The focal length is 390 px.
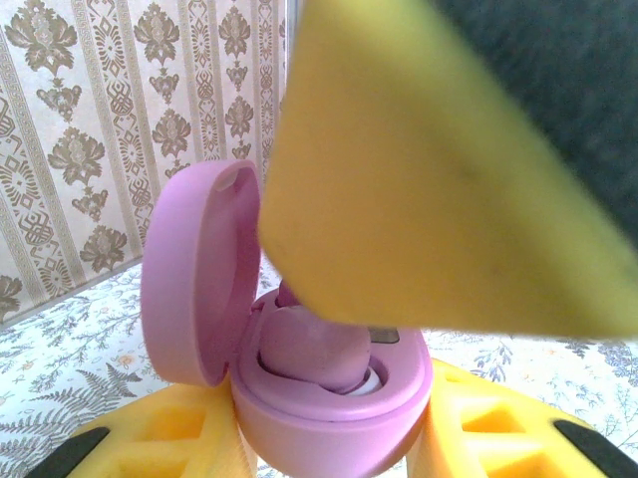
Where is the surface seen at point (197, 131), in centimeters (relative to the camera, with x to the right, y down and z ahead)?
(-20.1, -17.4, 62.5)

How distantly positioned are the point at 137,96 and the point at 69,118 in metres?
0.094

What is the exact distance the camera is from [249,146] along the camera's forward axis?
73.5 centimetres

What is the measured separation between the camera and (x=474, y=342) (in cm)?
46.2

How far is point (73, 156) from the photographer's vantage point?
483 mm

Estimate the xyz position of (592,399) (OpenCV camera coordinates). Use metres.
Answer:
(0.279, 0.166, 0.397)

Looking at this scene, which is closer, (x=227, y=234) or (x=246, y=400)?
(x=246, y=400)

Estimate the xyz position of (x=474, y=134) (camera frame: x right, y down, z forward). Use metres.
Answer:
(0.011, -0.007, 0.027)

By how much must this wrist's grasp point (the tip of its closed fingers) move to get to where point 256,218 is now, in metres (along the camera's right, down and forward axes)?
(-0.019, -0.040, 0.010)

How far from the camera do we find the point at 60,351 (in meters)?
0.420

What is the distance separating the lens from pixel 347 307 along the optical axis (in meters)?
0.045

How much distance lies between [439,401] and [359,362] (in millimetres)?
18

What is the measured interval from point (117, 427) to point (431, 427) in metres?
0.052

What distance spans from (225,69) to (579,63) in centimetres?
68.3

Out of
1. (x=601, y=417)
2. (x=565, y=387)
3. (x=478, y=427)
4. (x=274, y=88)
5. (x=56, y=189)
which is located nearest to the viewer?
(x=478, y=427)

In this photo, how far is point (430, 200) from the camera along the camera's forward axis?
0.100 ft

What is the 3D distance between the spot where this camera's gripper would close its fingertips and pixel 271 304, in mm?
23

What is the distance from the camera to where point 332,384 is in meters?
0.065

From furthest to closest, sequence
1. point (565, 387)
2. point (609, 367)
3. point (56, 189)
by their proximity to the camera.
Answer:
point (56, 189)
point (609, 367)
point (565, 387)

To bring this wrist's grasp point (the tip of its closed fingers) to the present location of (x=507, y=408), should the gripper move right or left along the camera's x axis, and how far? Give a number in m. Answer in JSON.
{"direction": "right", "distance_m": 0.031}

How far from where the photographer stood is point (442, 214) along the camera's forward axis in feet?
0.100

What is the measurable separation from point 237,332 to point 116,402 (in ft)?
1.190

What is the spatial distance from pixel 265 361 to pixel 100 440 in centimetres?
2.8

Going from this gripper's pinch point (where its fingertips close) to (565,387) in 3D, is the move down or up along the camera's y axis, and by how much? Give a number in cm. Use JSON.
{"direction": "down", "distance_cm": 12.4}

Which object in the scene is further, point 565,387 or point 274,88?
point 274,88

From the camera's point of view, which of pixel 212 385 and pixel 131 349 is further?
pixel 131 349

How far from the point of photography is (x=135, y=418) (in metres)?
0.067
